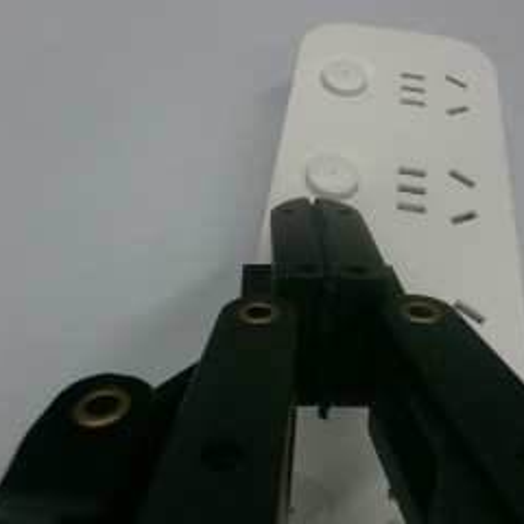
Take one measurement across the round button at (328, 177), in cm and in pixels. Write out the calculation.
True size ≈ 1.4 cm
Opposite edges: (306, 177), (356, 177)
Size in pixels = 356 − 306 = 50 px
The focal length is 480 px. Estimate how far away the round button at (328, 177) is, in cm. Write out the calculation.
Distance from the camera = focal length × true size ÷ size in pixels = 480 × 1.4 ÷ 50 = 13.4 cm
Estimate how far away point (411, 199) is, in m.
0.133
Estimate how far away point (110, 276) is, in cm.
15.2
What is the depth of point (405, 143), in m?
0.144
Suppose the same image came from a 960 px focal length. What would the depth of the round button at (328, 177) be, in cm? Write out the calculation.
Distance from the camera = focal length × true size ÷ size in pixels = 960 × 1.4 ÷ 50 = 26.9 cm
